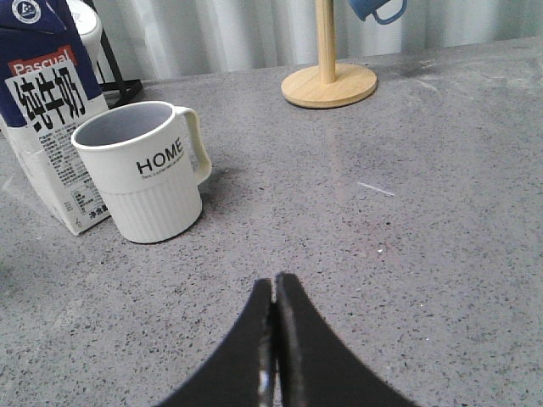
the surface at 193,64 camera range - 75.1 cm
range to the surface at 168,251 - 34.3 cm
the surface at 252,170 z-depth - 43.1 cm
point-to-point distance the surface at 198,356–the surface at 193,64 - 60.1 cm
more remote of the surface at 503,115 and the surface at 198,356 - the surface at 503,115
